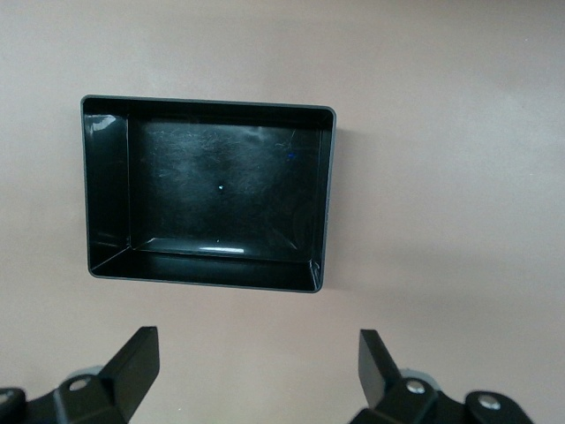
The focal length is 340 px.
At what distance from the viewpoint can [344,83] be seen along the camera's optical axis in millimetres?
503

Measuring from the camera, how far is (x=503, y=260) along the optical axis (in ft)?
1.753

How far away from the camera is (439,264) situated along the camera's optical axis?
1.772ft

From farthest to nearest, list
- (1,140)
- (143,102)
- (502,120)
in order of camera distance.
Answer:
1. (1,140)
2. (502,120)
3. (143,102)

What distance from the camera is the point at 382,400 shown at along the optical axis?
0.101 metres

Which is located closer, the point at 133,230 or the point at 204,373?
the point at 133,230

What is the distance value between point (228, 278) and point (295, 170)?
190 mm

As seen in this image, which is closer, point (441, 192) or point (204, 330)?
point (441, 192)

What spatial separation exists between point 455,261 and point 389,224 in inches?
4.73

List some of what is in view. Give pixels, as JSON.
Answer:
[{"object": "black box", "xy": [207, 103]}]

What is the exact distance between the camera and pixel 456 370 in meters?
0.567

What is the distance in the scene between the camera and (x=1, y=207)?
0.560 m

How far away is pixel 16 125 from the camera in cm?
53.6

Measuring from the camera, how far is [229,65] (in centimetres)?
50.7

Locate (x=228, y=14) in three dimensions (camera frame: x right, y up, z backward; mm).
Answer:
(-83, 290, -495)

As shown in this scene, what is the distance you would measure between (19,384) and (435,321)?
0.738 m

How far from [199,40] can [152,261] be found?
0.337 m

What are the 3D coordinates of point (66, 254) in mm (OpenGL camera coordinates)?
(-365, -69, -567)
